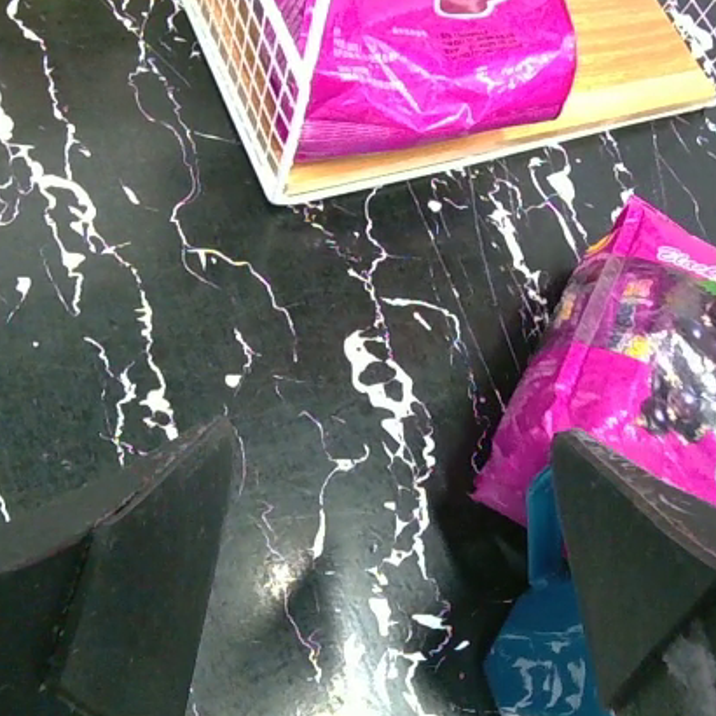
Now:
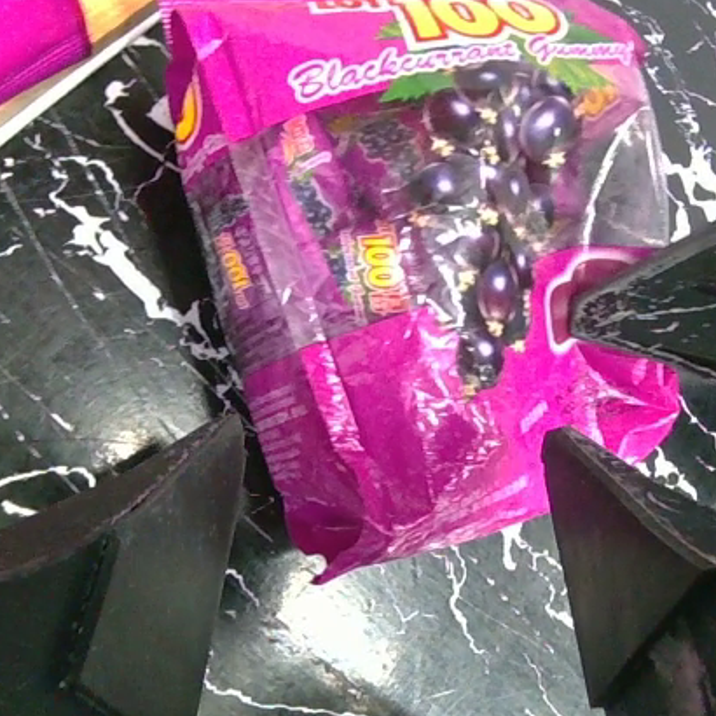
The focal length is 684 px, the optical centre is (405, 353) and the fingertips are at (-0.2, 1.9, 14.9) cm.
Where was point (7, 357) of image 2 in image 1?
[443, 250]
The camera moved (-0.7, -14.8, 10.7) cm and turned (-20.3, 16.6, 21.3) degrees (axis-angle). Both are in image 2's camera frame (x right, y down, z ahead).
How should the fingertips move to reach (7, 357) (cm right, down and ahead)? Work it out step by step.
In image 1: (443, 250)
Lens distortion: small
Without the rotation = (443, 250) rotated by (20.3, -16.6, -21.3) degrees = (138, 3)
Parallax in y = 3 - 357 = -354 px
Pixels from centre = 3 - 353 = -350 px
Depth = (focal length × move down - pixels from centre × move ahead) / parallax = (684 × (-14.8) - (-350) × 10.7) / (-354) = (-10123.2 - (-3745)) / (-354) = -6378.2 / (-354) = 18.0 cm
Right of the camera = (x - centre x) × depth / focal length = (7 - 405) × 18.0 / 684 = -10.5 cm
Down from the camera = (y - centre y) × depth / focal length = (357 - 353) × 18.0 / 684 = 0.1 cm
From the fingertips = (right, down, depth) - fingertips = (-10.5, 0.1, 18.0) - (-0.2, 1.9, 14.9) = (-10.3, -1.8, 3.1) cm
Between the fingers? no
